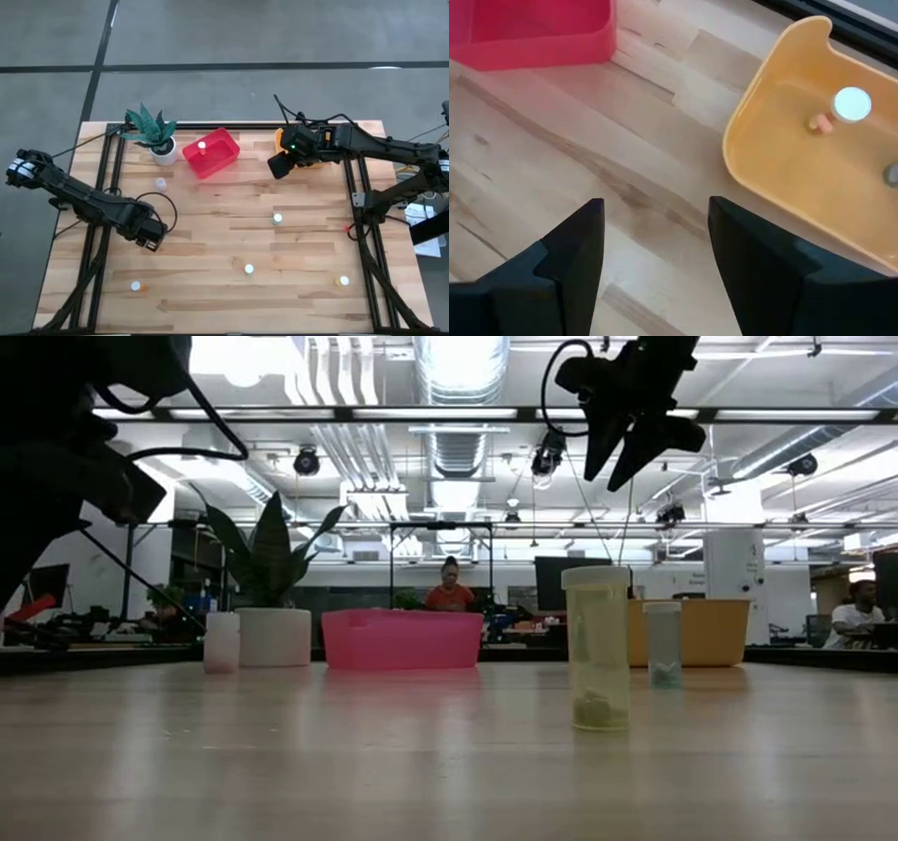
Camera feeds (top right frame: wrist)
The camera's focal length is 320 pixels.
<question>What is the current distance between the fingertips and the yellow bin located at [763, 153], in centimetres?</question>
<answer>about 22.6 cm</answer>
